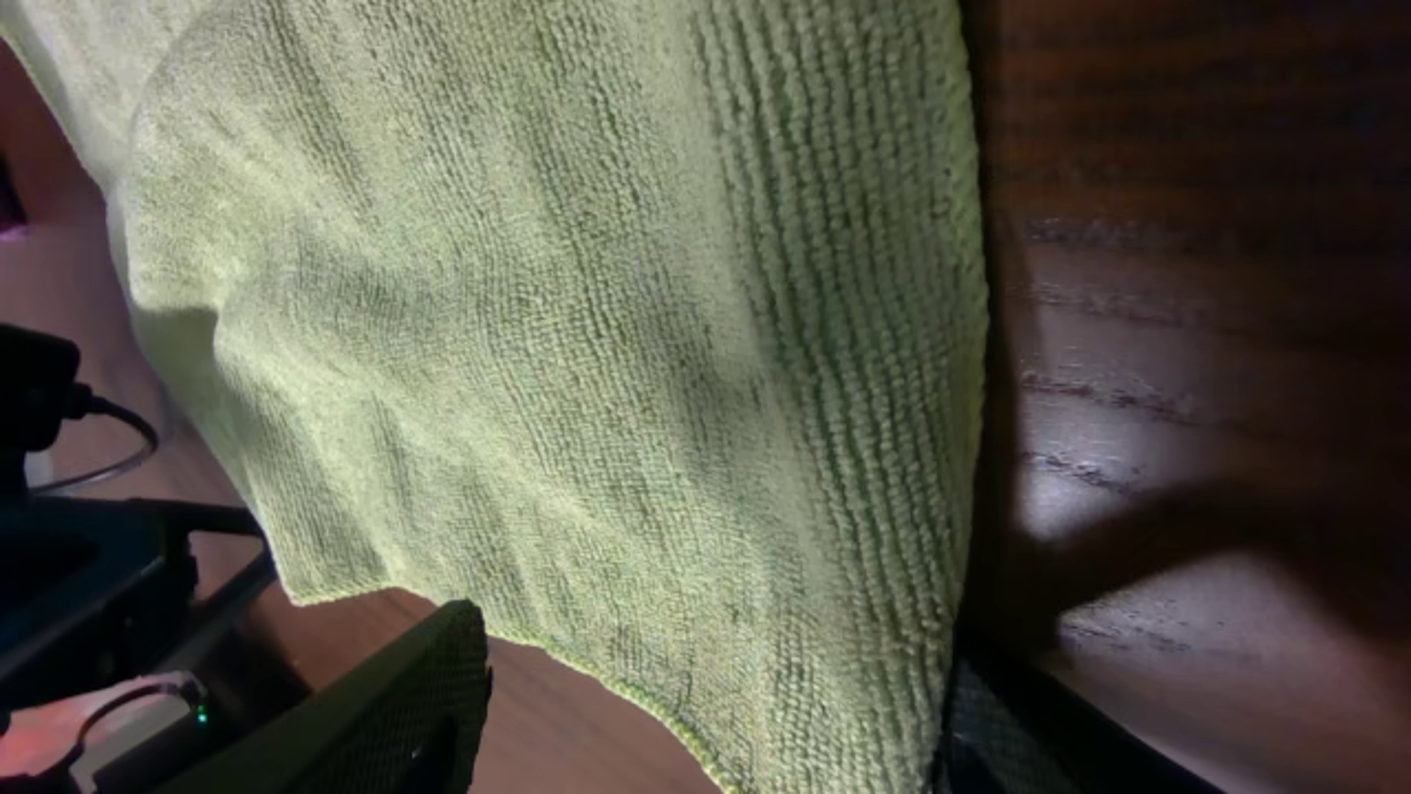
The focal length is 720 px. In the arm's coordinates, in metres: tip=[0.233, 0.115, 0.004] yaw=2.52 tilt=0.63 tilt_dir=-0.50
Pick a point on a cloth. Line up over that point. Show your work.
Cloth: pixel (545, 245)
Spot straight below the gripper: (749, 600)
Offset right in the picture ≈ -0.044 m
Offset up in the picture ≈ 0.043 m
Picture right, in the arm's axes = (cos(yaw), sin(yaw)) = (cos(2.52), sin(2.52)) = (-0.813, 0.582)
Picture up, in the arm's axes = (-sin(yaw), cos(yaw)) = (-0.582, -0.813)
Move = offset right * picture right + offset up * picture up = -0.044 * (-0.813, 0.582) + 0.043 * (-0.582, -0.813) = (0.011, -0.061) m
Goal = tip + move = (0.233, 0.115) + (0.011, -0.061) = (0.244, 0.054) m
Distance to move = sqrt(0.011^2 + (-0.061)^2) = 0.062 m
Lined up before the move (within 0.02 m)? 0.062 >= 0.02, so no
